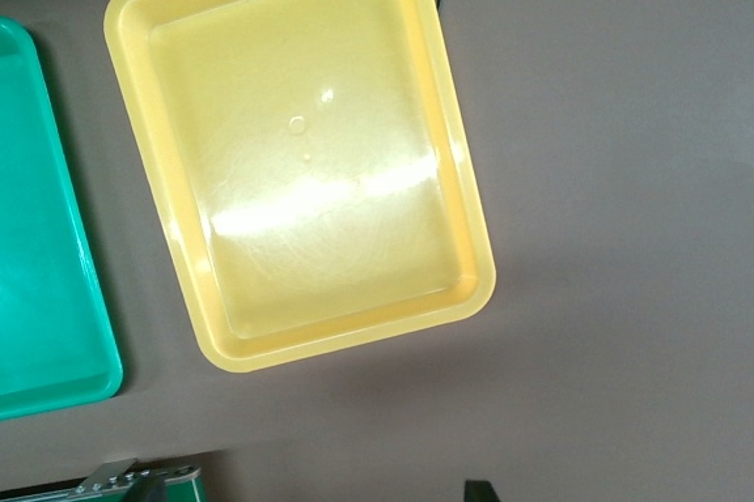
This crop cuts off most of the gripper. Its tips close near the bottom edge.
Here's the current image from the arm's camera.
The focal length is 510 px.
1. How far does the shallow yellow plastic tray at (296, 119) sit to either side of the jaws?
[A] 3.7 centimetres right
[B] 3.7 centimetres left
B
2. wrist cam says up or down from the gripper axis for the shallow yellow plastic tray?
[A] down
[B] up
B
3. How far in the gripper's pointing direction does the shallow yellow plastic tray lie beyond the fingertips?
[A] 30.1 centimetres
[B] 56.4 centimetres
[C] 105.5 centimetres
A
